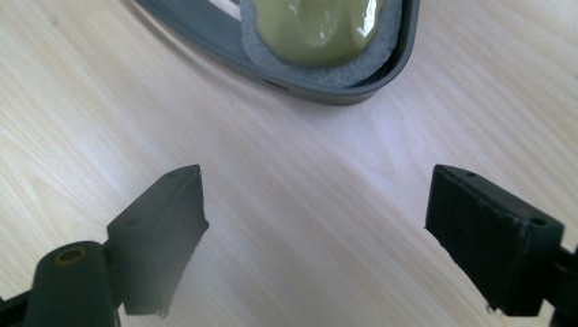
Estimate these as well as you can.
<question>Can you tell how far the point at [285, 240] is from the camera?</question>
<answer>180 millimeters</answer>
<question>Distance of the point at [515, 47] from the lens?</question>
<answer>163 millimeters</answer>
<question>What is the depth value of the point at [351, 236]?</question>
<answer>178 millimeters</answer>
